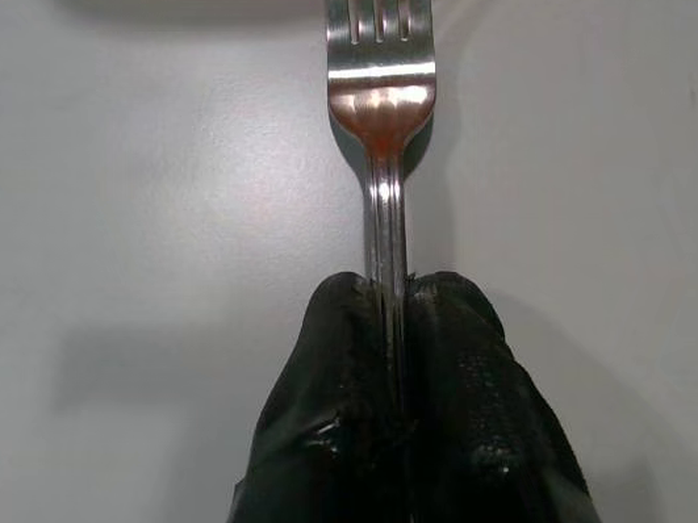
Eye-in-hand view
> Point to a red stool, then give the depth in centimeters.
no red stool in view
